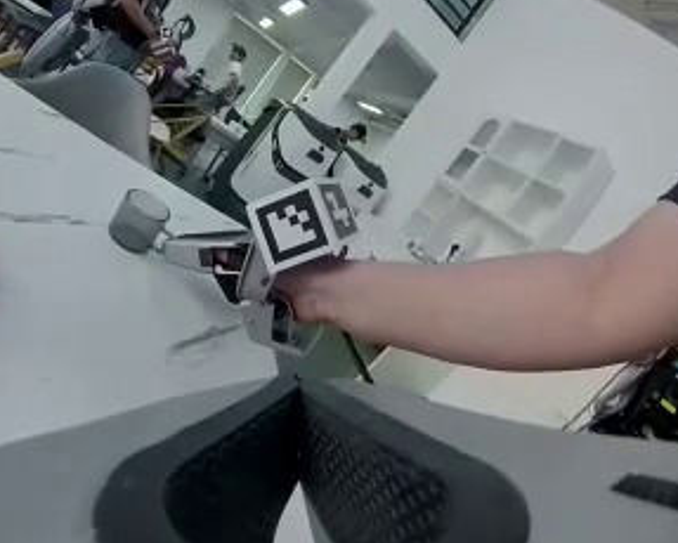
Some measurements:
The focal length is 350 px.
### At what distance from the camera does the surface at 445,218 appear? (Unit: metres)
2.53 m.

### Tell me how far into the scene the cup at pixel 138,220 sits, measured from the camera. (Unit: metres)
0.35 m.

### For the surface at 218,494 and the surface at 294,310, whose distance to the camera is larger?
The surface at 294,310.

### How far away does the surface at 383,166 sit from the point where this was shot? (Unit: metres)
3.31 m.

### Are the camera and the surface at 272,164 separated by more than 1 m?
Yes.

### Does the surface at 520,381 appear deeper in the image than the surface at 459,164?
No.

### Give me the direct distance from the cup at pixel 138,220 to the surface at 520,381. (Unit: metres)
2.00 m.

